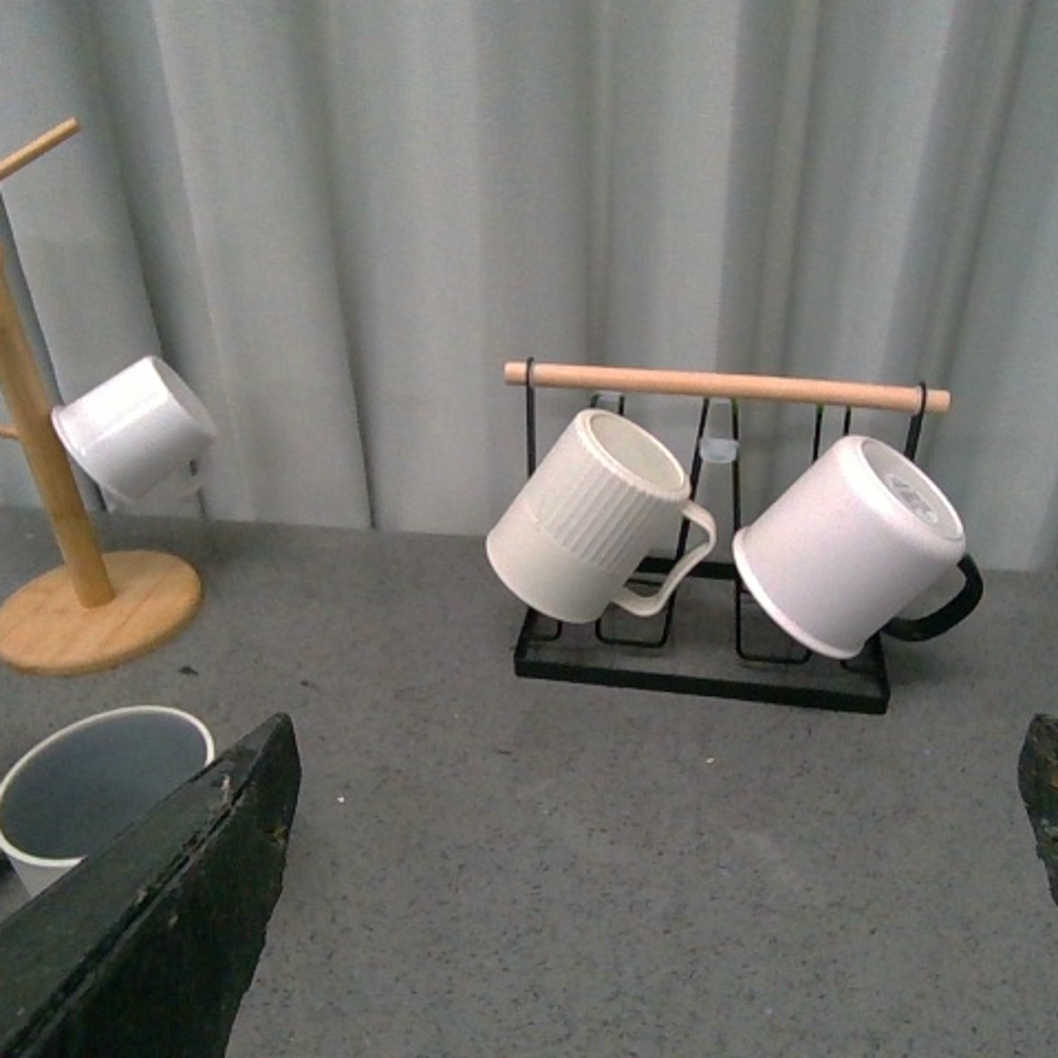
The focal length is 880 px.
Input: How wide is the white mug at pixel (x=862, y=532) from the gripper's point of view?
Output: 4.3 inches
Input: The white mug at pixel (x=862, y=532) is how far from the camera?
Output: 16.9 inches
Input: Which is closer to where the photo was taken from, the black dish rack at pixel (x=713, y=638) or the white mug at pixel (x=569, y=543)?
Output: The white mug
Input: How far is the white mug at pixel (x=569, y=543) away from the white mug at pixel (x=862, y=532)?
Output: 5.9 inches
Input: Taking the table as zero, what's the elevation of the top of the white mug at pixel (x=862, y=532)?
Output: 6.2 inches
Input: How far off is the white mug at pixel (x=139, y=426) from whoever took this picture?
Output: 20.5 inches
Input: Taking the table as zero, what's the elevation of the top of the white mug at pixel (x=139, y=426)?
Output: 6.5 inches
